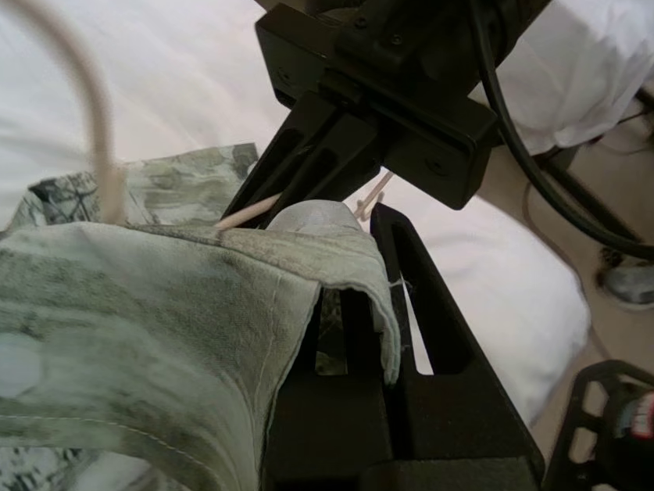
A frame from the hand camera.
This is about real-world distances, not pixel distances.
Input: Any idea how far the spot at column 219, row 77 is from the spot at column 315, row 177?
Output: I'd say 32.0cm.
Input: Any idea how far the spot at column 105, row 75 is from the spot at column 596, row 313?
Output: I'd say 131.8cm.
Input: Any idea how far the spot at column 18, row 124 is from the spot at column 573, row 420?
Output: I'd say 54.7cm.
